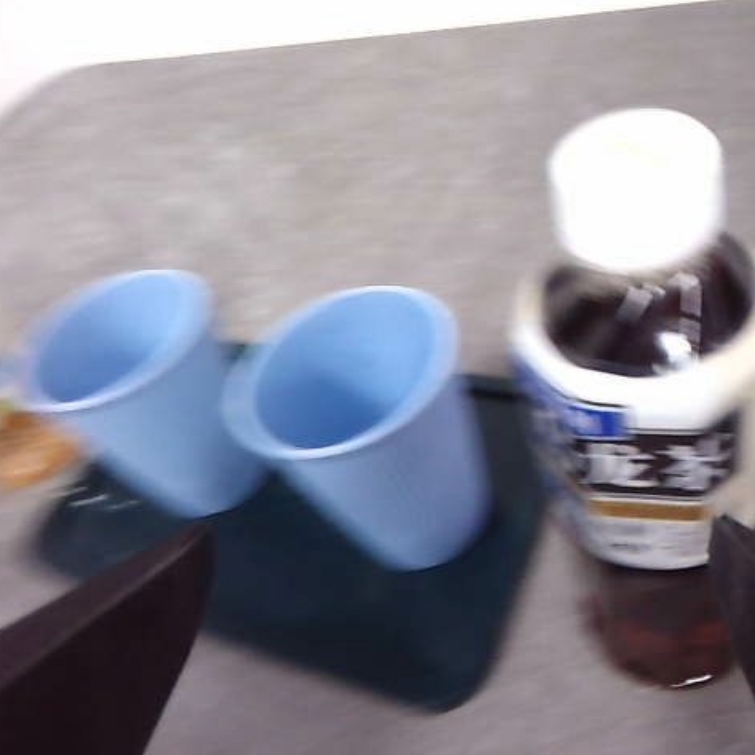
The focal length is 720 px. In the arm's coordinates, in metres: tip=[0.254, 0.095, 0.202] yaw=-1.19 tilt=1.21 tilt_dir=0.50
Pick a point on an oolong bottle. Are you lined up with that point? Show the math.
Oolong bottle: pixel (647, 404)
Going straight down, the gripper lands: below the picture
Error right in the picture ≈ 0.035 m
Error up in the picture ≈ 0.037 m
Picture right, in the arm's axes = (cos(yaw), sin(yaw)) = (cos(-1.19), sin(-1.19)) = (0.372, -0.928)
Picture up, in the arm's axes = (-sin(yaw), cos(yaw)) = (0.928, 0.372)
Move = error right × picture right + error up × picture up = 0.035 × (0.372, -0.928) + 0.037 × (0.928, 0.372) = (0.047, -0.019) m
Goal = tip + move = (0.254, 0.095) + (0.047, -0.019) = (0.301, 0.076) m
Length of the move = √(0.047² + (-0.019)²) = 0.051 m
Lined up (within 0.02 m)? 0.051 ≥ 0.02, so no
